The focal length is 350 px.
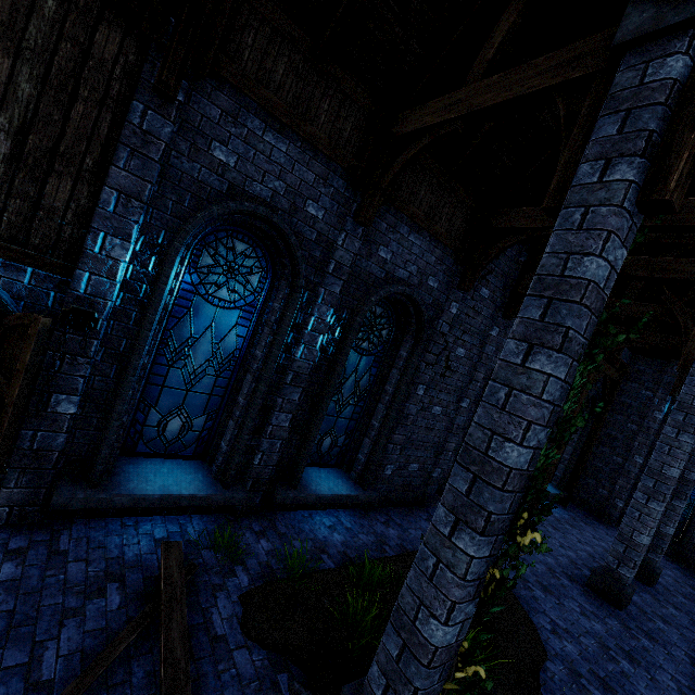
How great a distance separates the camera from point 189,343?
17.0 feet

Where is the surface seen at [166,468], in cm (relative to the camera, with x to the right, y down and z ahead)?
(-273, 183, 525)

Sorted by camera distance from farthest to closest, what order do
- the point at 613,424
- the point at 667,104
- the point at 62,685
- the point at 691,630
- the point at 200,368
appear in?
the point at 613,424
the point at 691,630
the point at 200,368
the point at 62,685
the point at 667,104

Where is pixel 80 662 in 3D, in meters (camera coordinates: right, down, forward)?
(-2.38, 2.82, 3.10)

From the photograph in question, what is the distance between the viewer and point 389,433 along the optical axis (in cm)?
761

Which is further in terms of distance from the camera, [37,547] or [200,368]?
[200,368]

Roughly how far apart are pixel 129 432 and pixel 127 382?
122 cm

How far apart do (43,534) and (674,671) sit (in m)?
10.4

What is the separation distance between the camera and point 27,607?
3371mm

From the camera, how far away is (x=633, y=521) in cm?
788

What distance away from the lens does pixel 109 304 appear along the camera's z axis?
4.11 m

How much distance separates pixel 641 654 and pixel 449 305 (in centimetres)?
738

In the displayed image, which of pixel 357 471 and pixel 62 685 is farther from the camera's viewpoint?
pixel 357 471

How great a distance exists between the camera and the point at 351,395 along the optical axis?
7238 mm

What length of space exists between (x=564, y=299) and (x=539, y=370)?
603 mm

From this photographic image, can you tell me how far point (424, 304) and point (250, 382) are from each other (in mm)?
3833

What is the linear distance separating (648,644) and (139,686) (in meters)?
9.04

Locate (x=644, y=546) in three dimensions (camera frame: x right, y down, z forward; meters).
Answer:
(6.57, 4.41, 7.69)

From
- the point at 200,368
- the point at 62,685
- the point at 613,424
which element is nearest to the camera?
the point at 62,685

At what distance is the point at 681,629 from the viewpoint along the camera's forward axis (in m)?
7.90

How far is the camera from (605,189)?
2.73 metres

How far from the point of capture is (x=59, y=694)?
112 inches

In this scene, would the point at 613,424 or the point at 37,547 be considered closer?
the point at 37,547
